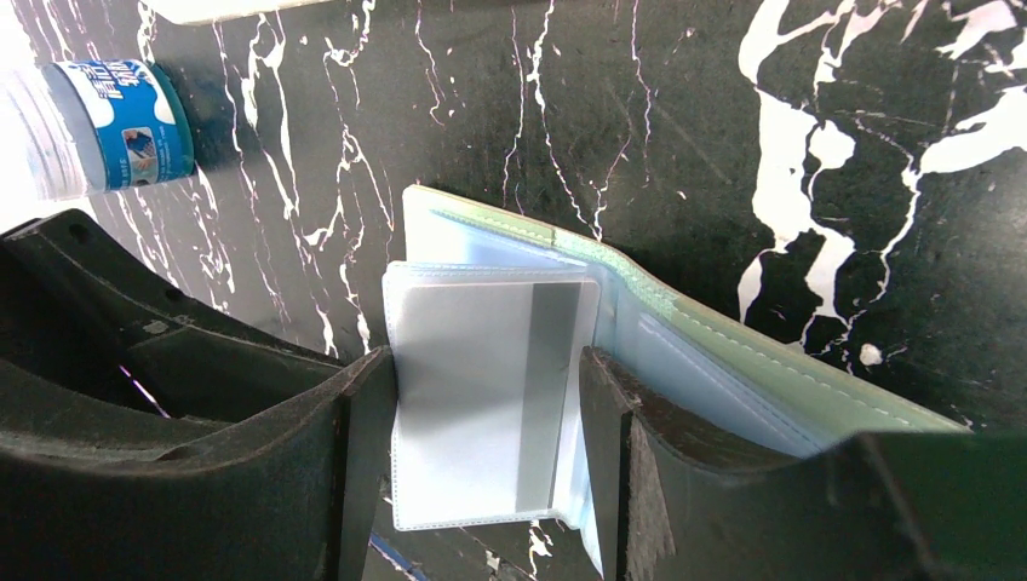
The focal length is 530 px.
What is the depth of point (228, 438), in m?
0.08
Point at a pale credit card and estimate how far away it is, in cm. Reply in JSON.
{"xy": [485, 401], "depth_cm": 14.7}
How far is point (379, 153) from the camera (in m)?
0.18
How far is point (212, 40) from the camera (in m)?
0.23
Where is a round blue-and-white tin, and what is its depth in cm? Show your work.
Position in the image: (115, 121)
Endpoints: (93, 131), (176, 97)
Apparent size = √((176 - 93)² + (131 - 97)²) = 90 px
Physical size ≈ 4.2 cm
Distance = focal length × physical size / apparent size = 530 × 4.2 / 90 = 24.7 cm
